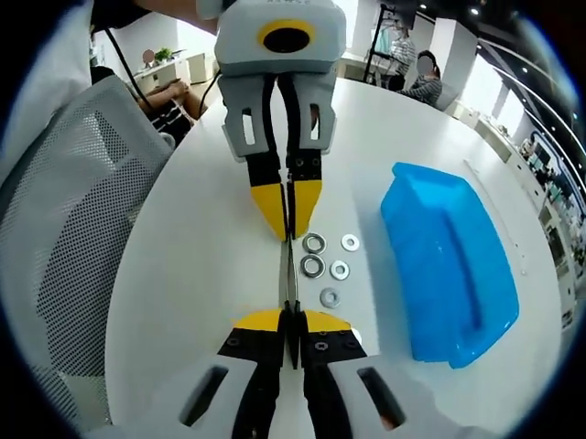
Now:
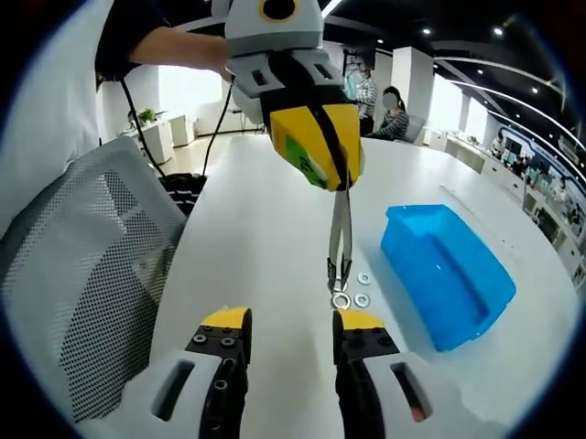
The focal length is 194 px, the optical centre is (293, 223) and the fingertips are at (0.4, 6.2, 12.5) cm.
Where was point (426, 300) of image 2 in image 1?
[417, 292]
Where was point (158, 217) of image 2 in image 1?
[144, 155]
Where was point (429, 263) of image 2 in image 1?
[433, 245]
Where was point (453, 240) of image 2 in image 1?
[467, 225]
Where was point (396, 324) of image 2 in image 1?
[373, 310]
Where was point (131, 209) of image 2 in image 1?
[116, 150]
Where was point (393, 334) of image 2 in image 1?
[362, 333]
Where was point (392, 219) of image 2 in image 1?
[399, 178]
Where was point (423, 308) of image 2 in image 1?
[411, 302]
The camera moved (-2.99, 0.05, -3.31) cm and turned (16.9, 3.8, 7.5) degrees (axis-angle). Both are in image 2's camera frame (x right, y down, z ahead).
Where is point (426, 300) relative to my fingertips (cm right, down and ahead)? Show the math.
Same point in image 1: (417, 292)
Lens distortion: too large to triangulate
Depth by eye ≈ 13.9 cm
Right of the camera ≈ 12.3 cm
Down from the camera ≈ 7.2 cm
Offset = (right, down, depth) − fingertips = (12.3, 7.2, 13.9) − (0.4, 6.2, 12.5) = (11.9, 1.0, 1.4) cm
Between the fingers? no
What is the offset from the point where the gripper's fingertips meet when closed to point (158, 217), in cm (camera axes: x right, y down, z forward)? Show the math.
Same point in image 1: (144, 155)
Lens distortion: too large to triangulate
Depth by eye ≈ 21.6 cm
Right of the camera ≈ -18.3 cm
Down from the camera ≈ -0.8 cm
Offset = (right, down, depth) − fingertips = (-18.3, -0.8, 21.6) − (0.4, 6.2, 12.5) = (-18.7, -7.0, 9.1) cm
Between the fingers? no
